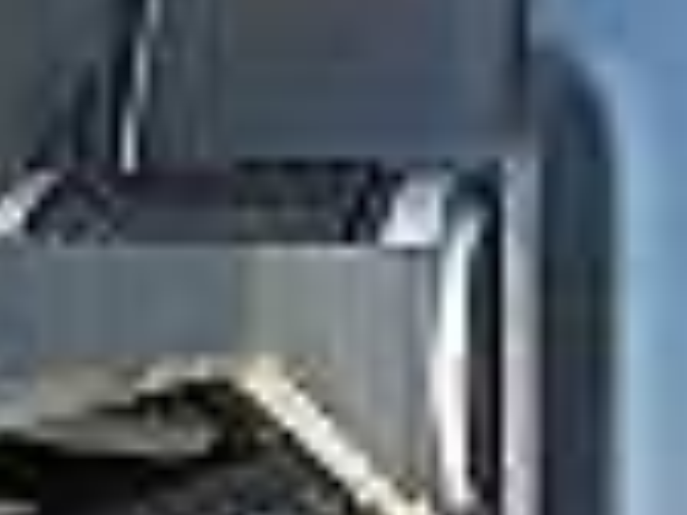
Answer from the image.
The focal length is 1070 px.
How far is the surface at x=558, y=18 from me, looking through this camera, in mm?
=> 419 mm
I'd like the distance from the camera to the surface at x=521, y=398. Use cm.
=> 39.7 cm
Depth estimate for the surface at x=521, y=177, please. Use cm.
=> 40.9 cm
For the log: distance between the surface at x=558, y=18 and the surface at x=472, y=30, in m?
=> 0.043 m
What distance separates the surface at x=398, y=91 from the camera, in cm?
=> 46.3 cm
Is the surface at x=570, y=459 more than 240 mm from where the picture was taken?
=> Yep
